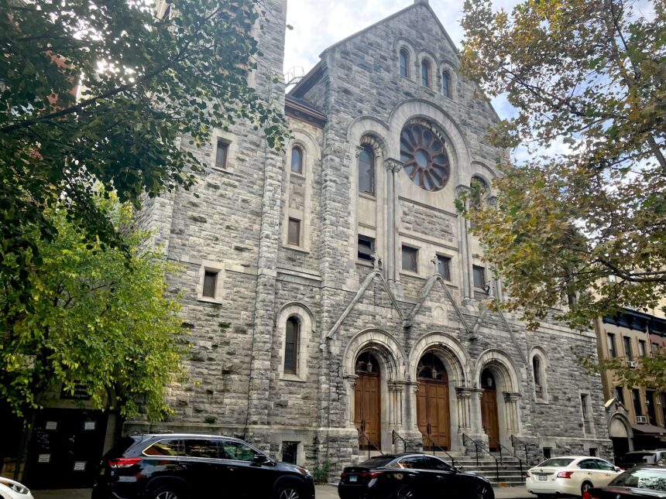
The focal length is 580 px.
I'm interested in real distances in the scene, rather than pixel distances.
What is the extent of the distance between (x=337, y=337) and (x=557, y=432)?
13.1 metres

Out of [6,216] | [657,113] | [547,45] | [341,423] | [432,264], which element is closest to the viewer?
[6,216]

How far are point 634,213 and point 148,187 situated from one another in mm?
10450

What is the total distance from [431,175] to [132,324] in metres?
16.3

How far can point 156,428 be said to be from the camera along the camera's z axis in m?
16.8

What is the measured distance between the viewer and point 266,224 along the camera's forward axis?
20359 millimetres

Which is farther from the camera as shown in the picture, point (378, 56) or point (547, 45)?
point (378, 56)

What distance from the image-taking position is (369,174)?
974 inches

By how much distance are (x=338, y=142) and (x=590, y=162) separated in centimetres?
1122

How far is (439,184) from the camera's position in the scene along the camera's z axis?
26859 mm

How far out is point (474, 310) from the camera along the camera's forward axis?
25.1 metres

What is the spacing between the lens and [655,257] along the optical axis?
15.2 m

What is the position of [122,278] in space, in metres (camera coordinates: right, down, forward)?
(-5.40, 0.76, 14.84)

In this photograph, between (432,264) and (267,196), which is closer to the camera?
(267,196)

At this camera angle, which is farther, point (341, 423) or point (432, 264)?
point (432, 264)

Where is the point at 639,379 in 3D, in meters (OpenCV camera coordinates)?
(7.25, 3.08, 13.69)

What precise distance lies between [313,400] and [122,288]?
8016 mm

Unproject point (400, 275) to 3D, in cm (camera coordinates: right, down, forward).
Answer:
(276, 104, 2353)

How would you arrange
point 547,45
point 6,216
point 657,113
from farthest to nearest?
1. point 547,45
2. point 657,113
3. point 6,216

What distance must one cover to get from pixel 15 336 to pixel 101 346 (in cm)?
197

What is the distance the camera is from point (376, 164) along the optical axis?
80.7ft

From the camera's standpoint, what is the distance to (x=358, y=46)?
25156 millimetres

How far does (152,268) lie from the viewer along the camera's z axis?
1577cm
